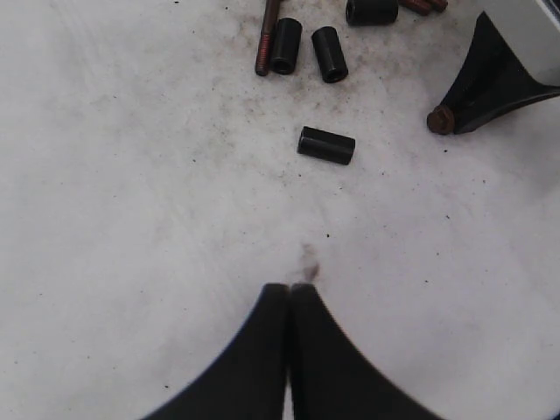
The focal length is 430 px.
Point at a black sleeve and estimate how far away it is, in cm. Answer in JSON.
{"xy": [326, 145], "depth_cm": 26.6}
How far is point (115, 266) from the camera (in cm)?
24.2
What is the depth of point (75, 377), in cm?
22.2
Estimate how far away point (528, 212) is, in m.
0.285
